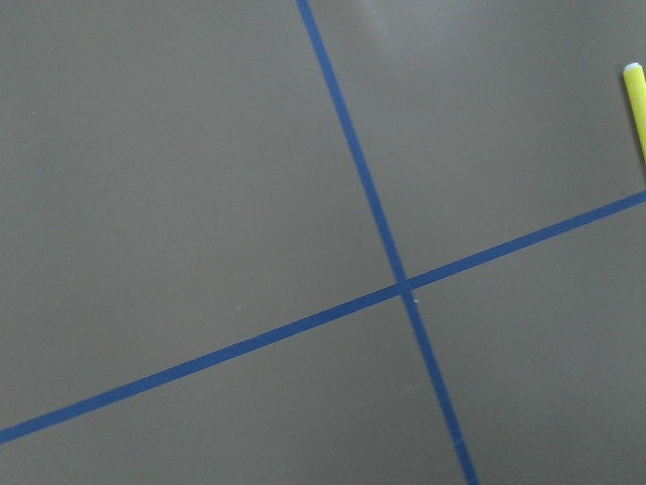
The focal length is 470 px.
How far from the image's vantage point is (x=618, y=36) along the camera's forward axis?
47.3 centimetres

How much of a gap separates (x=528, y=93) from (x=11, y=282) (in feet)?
1.604

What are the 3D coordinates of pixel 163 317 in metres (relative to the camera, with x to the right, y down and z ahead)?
(-0.132, 0.061, 0.388)

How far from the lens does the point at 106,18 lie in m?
0.411

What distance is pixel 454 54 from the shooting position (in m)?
0.448

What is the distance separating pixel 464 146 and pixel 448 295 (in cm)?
14.0

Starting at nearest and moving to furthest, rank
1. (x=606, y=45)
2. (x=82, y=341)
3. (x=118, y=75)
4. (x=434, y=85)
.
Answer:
(x=82, y=341), (x=118, y=75), (x=434, y=85), (x=606, y=45)

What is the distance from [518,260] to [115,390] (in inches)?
14.34

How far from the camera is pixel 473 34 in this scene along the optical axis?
45.3 cm

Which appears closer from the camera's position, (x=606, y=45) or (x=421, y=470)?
(x=421, y=470)

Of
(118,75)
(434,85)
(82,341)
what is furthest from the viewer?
(434,85)

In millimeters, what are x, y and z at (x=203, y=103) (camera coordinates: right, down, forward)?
(-105, -124, 412)

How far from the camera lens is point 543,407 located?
16.26 inches

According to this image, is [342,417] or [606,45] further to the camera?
[606,45]

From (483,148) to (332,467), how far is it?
31.4cm

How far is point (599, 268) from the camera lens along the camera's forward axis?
435 millimetres

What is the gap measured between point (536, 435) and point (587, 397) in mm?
60

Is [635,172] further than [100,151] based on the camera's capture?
Yes

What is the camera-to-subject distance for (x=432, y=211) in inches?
16.74

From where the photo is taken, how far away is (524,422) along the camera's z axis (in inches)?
16.13

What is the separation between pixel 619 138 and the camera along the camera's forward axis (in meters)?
0.457

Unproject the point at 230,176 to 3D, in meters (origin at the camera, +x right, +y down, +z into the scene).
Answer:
(-0.080, -0.059, 0.407)

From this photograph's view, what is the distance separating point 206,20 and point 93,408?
1.132 feet
